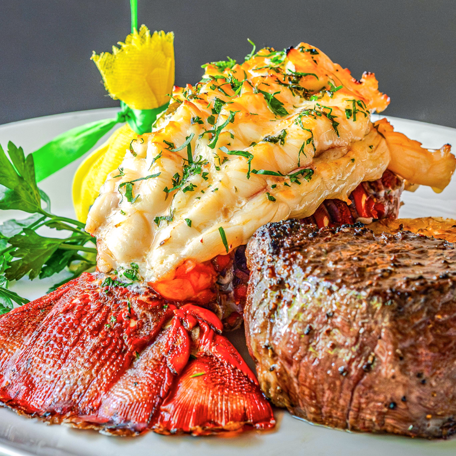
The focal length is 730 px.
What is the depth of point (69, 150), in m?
0.292
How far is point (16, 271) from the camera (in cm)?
23.2
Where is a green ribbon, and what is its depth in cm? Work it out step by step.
Position in the image: (88, 138)
Edges: (34, 164), (167, 104)
Apparent size = sqrt((167 - 34)^2 + (164 - 104)^2) = 146 px
Physical size: about 5.8 cm
Depth = focal length * physical size / apparent size = 730 * 5.8 / 146 = 29.0 cm
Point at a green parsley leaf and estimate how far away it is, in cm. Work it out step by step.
Position in the image: (30, 254)
Edges: (6, 278), (52, 237)
Apparent size = sqrt((52 - 6)^2 + (278 - 237)^2) = 62 px
Physical size: about 2.0 cm
Depth = focal length * physical size / apparent size = 730 * 2.0 / 62 = 23.5 cm
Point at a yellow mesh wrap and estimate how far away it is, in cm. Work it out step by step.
Position in the image: (99, 169)
Edges: (74, 210), (127, 125)
Apparent size = sqrt((127 - 74)^2 + (210 - 125)^2) = 100 px
Physical size: about 3.8 cm
Depth = focal length * physical size / apparent size = 730 * 3.8 / 100 = 27.7 cm
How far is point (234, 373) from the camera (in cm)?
18.9
